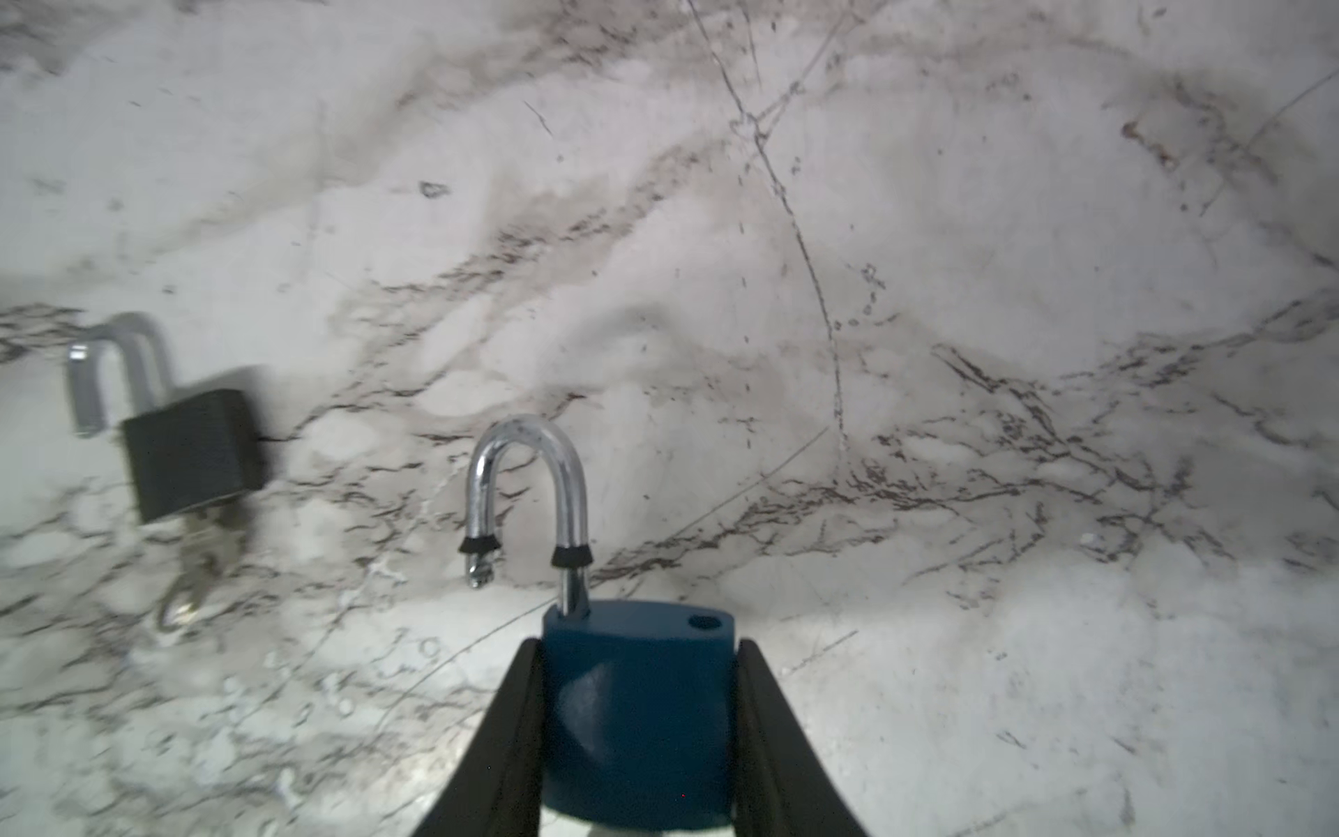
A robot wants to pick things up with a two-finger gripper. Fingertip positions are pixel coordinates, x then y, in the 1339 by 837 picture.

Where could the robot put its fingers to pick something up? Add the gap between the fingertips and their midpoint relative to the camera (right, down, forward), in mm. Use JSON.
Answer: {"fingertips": [[126, 519], [303, 459]], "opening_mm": 55, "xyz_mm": [-127, 24, 137]}

